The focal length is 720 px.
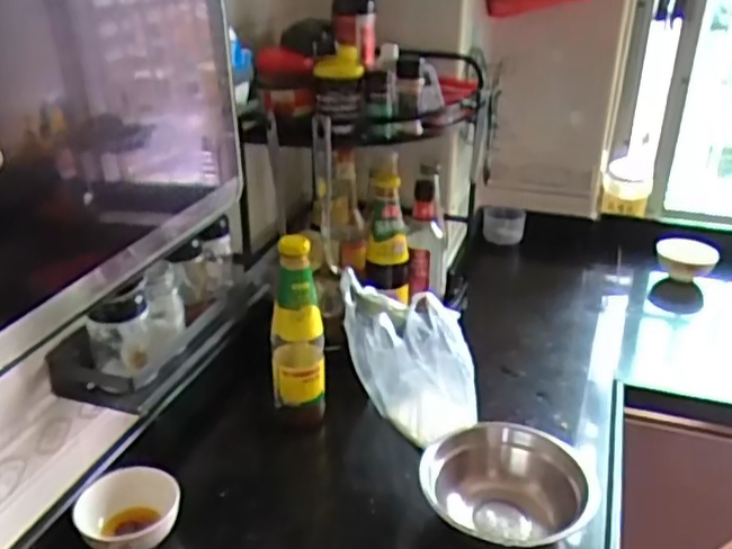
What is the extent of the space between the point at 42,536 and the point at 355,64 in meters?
0.70

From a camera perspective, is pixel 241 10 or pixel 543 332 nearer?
pixel 241 10

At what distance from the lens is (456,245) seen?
1378mm

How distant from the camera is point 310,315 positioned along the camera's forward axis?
36.81 inches

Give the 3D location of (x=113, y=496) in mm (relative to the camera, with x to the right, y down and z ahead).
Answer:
(-286, 251, 817)

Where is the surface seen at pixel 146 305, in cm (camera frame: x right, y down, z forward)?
(-23.7, 3.4, 78.4)

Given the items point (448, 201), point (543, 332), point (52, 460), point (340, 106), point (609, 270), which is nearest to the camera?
point (52, 460)

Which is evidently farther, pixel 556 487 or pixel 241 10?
pixel 241 10

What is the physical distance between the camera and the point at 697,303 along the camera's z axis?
150.1 cm

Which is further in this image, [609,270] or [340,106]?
[609,270]

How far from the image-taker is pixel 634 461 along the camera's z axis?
1176 mm

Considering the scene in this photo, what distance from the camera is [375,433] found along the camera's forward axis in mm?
1019

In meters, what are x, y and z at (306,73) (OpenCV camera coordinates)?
(-0.084, -0.286, 1.030)

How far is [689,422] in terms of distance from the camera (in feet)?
3.63

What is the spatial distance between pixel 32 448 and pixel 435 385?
0.48 metres

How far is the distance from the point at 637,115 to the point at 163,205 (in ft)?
4.36

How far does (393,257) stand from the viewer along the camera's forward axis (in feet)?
3.77

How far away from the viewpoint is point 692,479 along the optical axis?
116.5cm

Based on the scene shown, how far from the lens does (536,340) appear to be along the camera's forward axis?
1.25 meters

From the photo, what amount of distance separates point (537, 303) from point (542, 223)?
0.33 meters

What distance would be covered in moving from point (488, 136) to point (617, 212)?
52.2 centimetres

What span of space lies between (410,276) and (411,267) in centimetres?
2.4

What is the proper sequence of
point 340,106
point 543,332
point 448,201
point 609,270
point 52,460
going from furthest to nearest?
point 609,270
point 448,201
point 543,332
point 340,106
point 52,460
